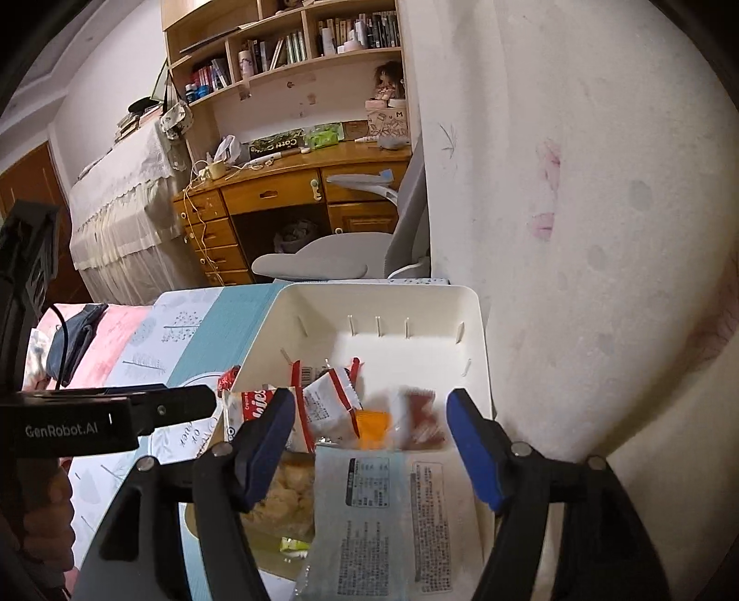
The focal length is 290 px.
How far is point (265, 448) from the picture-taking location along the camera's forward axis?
0.254 ft

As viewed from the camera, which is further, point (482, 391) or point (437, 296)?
point (437, 296)

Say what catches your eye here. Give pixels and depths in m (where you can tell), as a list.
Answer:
- pale blue printed packet [370, 509]: 0.160 m
- blurred red packet [420, 419]

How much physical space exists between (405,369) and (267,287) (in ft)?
1.009

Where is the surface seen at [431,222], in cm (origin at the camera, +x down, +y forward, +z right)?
(-15.3, 42.2, 9.3)

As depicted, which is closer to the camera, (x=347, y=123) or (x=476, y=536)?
(x=476, y=536)

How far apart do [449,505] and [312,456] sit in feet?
0.380

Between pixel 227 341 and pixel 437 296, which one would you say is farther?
pixel 227 341

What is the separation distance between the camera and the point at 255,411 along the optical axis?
0.227 meters

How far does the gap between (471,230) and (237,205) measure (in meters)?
1.125

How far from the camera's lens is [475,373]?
262 millimetres

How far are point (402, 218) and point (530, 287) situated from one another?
0.392 meters

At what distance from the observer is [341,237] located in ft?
3.202

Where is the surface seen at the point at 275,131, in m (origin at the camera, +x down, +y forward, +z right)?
(-1.044, 1.261, -0.538)

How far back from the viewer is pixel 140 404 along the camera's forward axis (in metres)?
0.092

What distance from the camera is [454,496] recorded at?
172 mm

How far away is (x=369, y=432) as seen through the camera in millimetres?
246

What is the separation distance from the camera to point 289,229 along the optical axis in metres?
1.566
